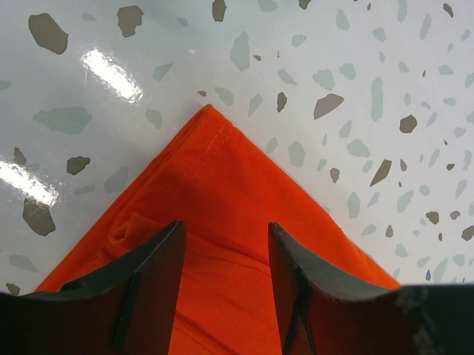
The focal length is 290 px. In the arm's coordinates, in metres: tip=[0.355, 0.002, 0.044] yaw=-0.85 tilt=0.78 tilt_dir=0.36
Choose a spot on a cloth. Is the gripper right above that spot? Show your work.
Cloth: pixel (211, 180)
Going straight down, the gripper lands at: (211, 214)
Error right in the image: about 0.000 m
Error up in the image: about 0.021 m
Image right, in the arm's axes = (cos(yaw), sin(yaw)) = (cos(-0.85), sin(-0.85)) = (0.660, -0.751)
Image up, in the arm's axes = (-sin(yaw), cos(yaw)) = (0.751, 0.660)
Move = error right * image right + error up * image up = 0.000 * (0.660, -0.751) + 0.021 * (0.751, 0.660) = (0.016, 0.014) m
New position = tip + move = (0.355, 0.002) + (0.016, 0.014) = (0.371, 0.016) m
Distance to move = sqrt(0.016^2 + 0.014^2) = 0.021 m
Lined up (within 0.02 m)? 0.021 >= 0.02, so no
